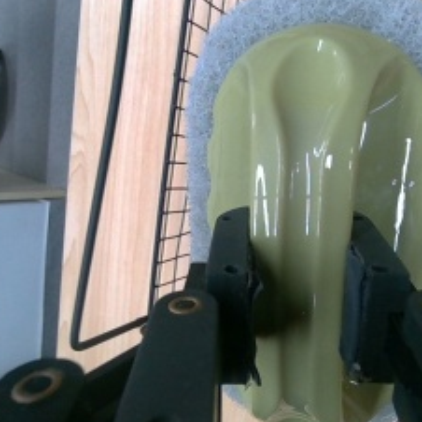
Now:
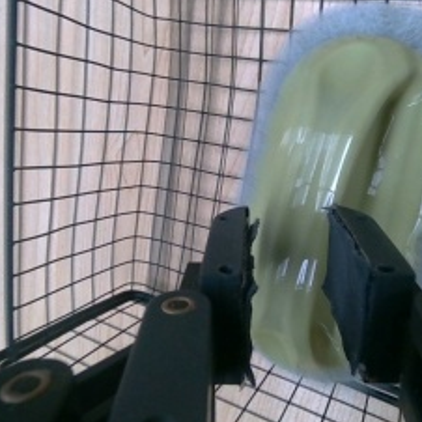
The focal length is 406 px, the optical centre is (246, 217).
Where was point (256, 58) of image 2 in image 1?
hidden
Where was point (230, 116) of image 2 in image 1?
hidden
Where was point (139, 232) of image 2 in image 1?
hidden
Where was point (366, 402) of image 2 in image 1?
hidden
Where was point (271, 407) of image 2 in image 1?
hidden
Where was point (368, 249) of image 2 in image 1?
on the gripper
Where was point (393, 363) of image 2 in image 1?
on the gripper
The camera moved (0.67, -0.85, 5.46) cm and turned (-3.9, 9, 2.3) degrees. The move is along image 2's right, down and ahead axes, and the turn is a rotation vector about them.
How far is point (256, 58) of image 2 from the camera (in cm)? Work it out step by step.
Same point in image 1: hidden, so can't triangulate
Depth ~ 17.5 cm
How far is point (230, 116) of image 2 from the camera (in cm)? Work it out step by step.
Same point in image 1: hidden, so can't triangulate
Depth ~ 18.5 cm
